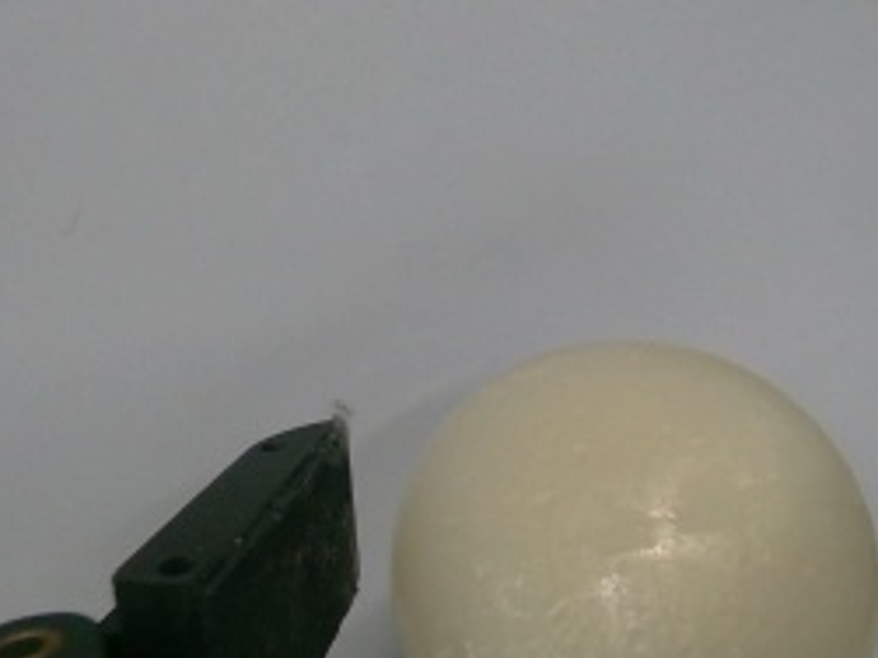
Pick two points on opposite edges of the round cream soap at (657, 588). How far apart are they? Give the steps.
Actual size ≈ 6.3 cm
Edge pixels: (397, 588), (876, 588)
Size in the image = 876 - 397 = 479 px
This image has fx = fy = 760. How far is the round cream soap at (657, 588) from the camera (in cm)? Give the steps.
Distance from the camera = focal length * actual size / size in the image = 760 * 6.3 / 479 = 10.0 cm
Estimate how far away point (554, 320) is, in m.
0.157
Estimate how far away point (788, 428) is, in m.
0.107
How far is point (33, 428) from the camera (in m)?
0.141
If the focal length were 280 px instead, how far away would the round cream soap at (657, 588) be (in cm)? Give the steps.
Distance from the camera = focal length * actual size / size in the image = 280 * 6.3 / 479 = 3.7 cm
